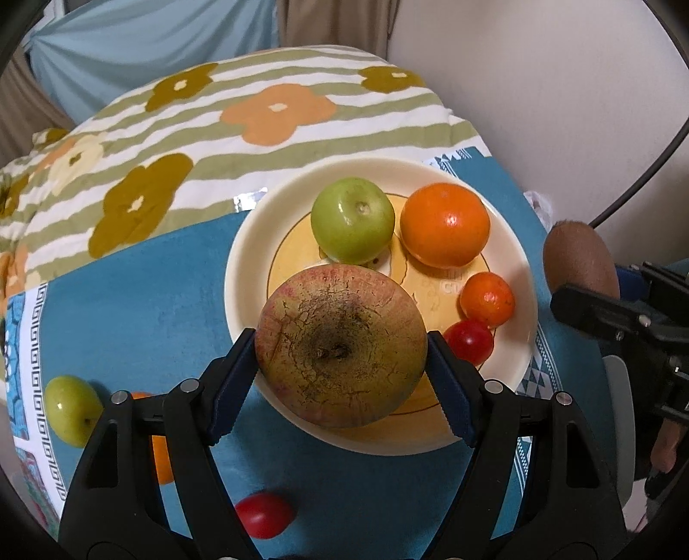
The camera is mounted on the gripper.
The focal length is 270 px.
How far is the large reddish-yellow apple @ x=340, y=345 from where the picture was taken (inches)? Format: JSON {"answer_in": 3.4}
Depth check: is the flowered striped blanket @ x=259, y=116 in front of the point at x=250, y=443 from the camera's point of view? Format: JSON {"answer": false}
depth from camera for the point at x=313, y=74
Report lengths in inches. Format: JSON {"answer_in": 26.1}
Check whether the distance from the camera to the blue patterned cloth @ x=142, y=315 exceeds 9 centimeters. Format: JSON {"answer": true}
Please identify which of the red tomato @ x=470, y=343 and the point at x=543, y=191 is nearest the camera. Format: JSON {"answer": "red tomato @ x=470, y=343"}
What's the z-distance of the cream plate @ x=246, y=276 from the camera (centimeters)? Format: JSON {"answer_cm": 14.7}
